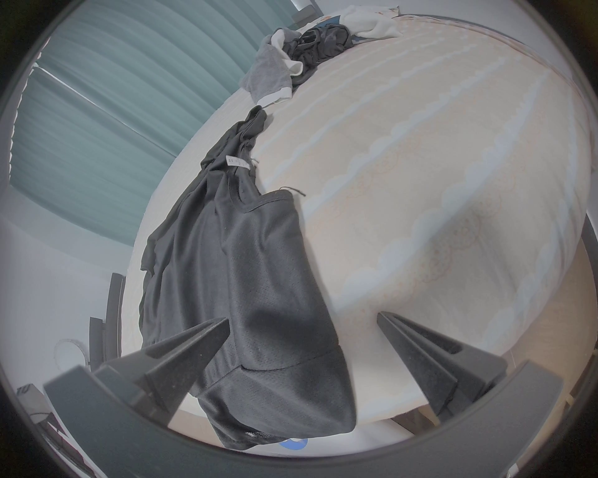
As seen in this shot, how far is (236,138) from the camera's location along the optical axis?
0.780 feet

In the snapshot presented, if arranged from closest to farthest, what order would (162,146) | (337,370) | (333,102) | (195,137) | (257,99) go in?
(337,370) < (333,102) < (257,99) < (195,137) < (162,146)

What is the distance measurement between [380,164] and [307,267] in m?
0.10

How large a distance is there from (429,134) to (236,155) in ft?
0.85

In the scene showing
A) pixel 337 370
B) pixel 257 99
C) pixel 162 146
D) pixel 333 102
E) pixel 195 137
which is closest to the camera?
pixel 337 370

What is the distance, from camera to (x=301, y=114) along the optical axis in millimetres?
206

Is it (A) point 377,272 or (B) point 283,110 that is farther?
(B) point 283,110

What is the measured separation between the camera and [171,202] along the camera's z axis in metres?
0.44

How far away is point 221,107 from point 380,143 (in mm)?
1131

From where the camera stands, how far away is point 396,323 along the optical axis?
6.8 cm

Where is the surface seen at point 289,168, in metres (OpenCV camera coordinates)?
(-0.010, -0.078, 0.170)

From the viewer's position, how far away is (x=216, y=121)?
581mm

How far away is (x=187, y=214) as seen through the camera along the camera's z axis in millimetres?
237

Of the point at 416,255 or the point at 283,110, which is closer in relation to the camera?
the point at 416,255

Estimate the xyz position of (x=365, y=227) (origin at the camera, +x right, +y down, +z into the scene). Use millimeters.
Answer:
(46, -8, 106)

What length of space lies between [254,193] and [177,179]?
1.986ft

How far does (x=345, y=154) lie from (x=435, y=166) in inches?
3.06

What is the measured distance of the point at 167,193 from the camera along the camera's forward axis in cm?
56.8

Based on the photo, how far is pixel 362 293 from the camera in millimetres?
93

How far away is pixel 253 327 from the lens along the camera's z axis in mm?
104

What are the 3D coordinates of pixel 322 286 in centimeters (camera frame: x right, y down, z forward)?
(1.7, 3.2, 10.8)

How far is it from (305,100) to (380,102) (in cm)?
14.2

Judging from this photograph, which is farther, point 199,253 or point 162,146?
point 162,146
